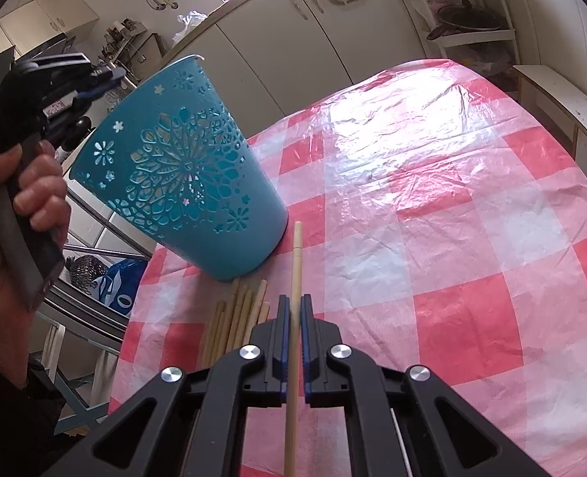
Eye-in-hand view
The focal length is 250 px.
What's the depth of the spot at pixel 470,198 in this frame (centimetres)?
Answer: Around 13.7 centimetres.
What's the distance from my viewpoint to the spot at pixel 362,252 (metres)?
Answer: Somewhere near 0.164 metres.
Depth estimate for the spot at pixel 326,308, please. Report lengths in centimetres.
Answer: It's about 15.5 centimetres away.
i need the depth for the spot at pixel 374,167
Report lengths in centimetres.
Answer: The spot at pixel 374,167 sits about 20.3 centimetres away.
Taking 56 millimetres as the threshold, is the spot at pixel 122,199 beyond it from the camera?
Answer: yes
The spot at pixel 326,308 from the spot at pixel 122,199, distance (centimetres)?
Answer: The distance is about 15.0 centimetres.
